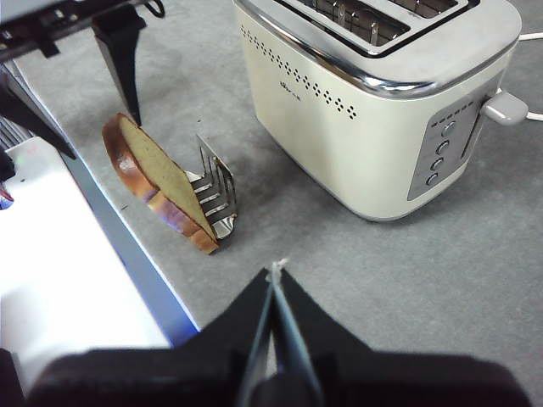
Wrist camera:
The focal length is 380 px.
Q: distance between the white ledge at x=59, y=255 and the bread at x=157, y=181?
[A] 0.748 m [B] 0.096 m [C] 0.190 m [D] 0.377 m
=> C
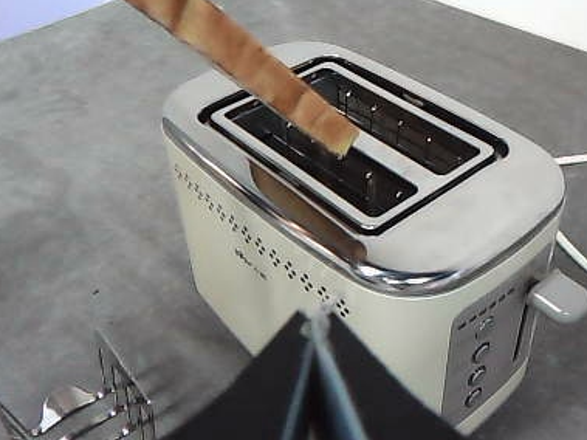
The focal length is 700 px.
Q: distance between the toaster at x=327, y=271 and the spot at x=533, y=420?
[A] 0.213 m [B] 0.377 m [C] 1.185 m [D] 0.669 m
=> A
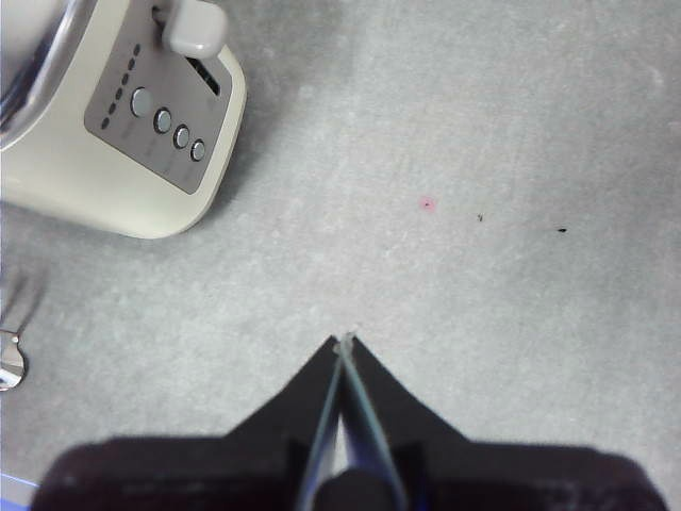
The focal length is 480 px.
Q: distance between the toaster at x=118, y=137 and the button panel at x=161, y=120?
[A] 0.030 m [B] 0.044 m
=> A
